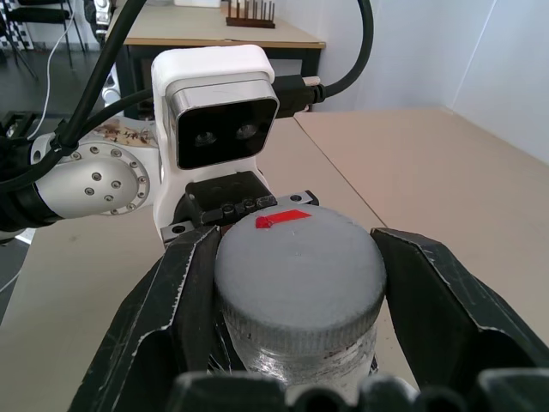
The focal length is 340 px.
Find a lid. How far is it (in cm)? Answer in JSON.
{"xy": [298, 267], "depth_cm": 9.1}
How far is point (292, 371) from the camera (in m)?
0.084
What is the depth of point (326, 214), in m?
0.109
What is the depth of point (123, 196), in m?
0.221
